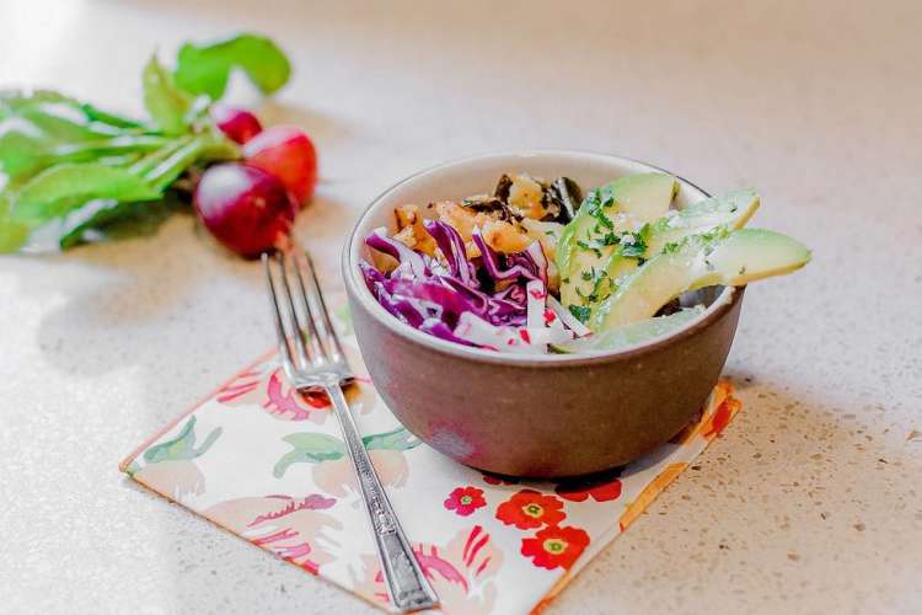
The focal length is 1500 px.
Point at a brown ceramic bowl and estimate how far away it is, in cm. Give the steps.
Pixel: (539, 386)
Edge pixels: (347, 287), (693, 412)
Span in the image = √((693 − 347)² + (412 − 287)²) = 368 px
True span ≈ 10.6 cm
Distance = focal length × true span ÷ span in the image = 1500 × 10.6 ÷ 368 = 43.2 cm
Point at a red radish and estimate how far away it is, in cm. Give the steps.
Pixel: (244, 208)
Edge pixels: (199, 180), (285, 235)
Span in the image = √((285 − 199)² + (235 − 180)²) = 102 px
True span ≈ 4.2 cm
Distance = focal length × true span ÷ span in the image = 1500 × 4.2 ÷ 102 = 61.8 cm
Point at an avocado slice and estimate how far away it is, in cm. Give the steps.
Pixel: (700, 271)
Edge pixels: (594, 310), (793, 239)
Span in the image = √((793 − 594)² + (310 − 239)²) = 211 px
True span ≈ 6.2 cm
Distance = focal length × true span ÷ span in the image = 1500 × 6.2 ÷ 211 = 44.1 cm
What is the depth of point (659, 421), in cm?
43.7
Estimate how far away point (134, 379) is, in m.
0.535
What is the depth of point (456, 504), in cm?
45.2
